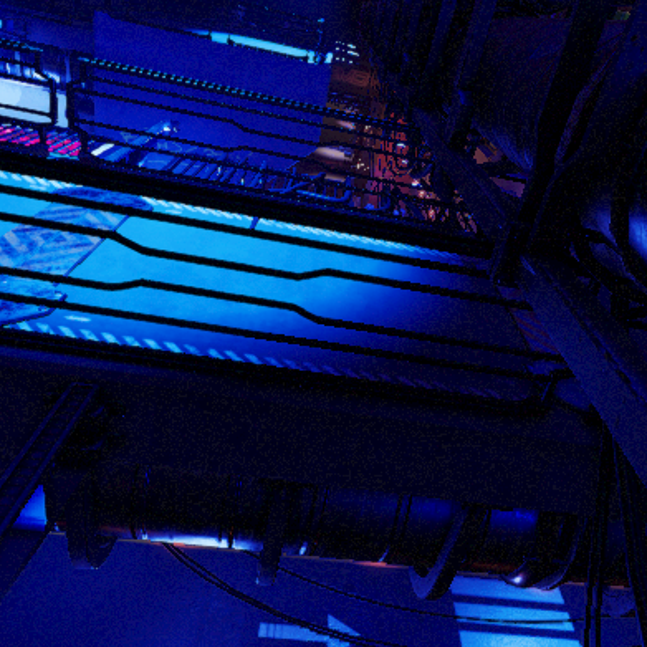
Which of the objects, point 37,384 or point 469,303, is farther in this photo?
point 469,303

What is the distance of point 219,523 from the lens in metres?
4.65

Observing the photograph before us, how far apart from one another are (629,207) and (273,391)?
2425mm

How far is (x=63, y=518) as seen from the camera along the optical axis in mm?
4645

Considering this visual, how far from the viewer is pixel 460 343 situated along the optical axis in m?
3.58

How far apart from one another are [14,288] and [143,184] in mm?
2003

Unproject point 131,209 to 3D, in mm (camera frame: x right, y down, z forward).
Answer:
(-1106, -680, 3155)

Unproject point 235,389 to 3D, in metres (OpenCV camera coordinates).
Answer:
(-0.56, 0.42, 3.63)

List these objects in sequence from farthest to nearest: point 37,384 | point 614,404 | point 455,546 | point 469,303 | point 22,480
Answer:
point 469,303, point 455,546, point 37,384, point 22,480, point 614,404

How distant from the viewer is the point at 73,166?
3025mm

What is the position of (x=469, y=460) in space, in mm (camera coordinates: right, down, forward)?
(1044, 957, 3781)

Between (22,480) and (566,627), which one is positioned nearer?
(22,480)

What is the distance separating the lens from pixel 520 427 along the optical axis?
12.3 ft

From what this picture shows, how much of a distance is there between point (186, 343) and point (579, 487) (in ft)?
10.3

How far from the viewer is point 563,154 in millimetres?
2564

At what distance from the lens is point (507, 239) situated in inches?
110

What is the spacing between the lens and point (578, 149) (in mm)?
2304

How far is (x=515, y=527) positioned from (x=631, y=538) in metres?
1.71

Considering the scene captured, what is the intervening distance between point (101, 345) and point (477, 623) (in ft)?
54.8

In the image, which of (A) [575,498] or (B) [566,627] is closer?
(A) [575,498]

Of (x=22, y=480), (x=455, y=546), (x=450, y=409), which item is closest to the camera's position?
(x=22, y=480)

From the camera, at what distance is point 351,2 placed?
39.9 m

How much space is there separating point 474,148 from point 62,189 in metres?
4.93
